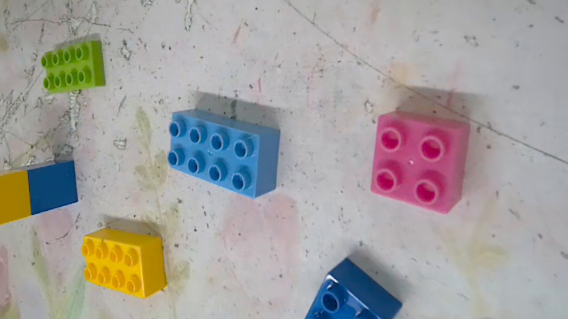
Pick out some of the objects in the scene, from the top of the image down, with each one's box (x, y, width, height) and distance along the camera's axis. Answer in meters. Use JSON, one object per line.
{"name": "light blue toy brick", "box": [168, 110, 112, 88], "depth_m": 0.241}
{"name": "pink toy brick", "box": [370, 112, 100, 102], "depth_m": 0.183}
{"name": "dark blue toy brick", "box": [27, 161, 51, 54], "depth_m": 0.356}
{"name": "yellow toy brick", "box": [82, 229, 85, 69], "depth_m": 0.300}

